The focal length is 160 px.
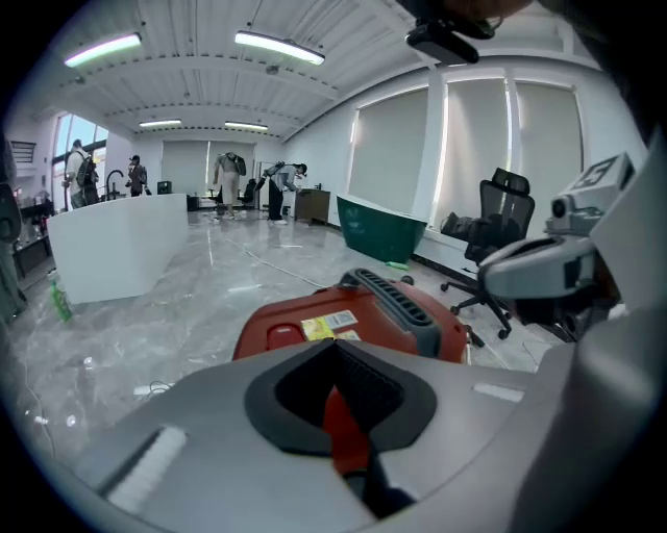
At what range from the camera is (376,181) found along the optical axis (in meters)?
2.499

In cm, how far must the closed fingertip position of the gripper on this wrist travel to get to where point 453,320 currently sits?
15.3

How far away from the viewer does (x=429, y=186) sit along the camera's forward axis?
65.39 inches

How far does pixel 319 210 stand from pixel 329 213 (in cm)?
25.2

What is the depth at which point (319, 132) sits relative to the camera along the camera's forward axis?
337.4 cm

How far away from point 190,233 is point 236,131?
194.36 inches

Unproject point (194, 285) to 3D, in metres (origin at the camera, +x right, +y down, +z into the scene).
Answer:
(-0.883, 0.142, 0.809)

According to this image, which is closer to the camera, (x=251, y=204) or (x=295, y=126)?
(x=295, y=126)

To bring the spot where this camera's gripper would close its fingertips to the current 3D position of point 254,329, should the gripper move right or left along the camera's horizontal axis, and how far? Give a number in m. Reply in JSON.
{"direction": "left", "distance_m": 0.086}

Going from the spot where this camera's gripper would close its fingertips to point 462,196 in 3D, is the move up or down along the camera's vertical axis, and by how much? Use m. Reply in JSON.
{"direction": "up", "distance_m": 0.877}

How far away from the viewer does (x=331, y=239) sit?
2.356 m

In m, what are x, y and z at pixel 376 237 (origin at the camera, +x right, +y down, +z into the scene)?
(0.486, -0.285, 1.673)

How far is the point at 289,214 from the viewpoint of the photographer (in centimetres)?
466.5

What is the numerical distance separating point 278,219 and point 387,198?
215.0 centimetres

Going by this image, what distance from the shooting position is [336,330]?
150mm

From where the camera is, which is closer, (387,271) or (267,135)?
(387,271)

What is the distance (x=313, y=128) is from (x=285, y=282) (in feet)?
15.214

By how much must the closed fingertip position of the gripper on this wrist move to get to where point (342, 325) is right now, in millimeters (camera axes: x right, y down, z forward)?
(2, 11, 48)

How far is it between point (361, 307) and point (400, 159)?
8.896 ft

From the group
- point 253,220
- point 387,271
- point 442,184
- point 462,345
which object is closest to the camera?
point 462,345

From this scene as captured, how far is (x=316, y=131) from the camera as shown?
11.374ft

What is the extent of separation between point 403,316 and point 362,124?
3.626 metres

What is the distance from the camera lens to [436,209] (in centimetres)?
180.2

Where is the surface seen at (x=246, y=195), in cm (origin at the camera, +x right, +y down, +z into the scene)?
(-332.8, -266.4, 536.1)

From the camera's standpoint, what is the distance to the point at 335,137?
118.01 inches

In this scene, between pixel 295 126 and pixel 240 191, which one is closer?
pixel 295 126

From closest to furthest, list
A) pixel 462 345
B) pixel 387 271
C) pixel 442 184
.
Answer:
pixel 462 345, pixel 387 271, pixel 442 184
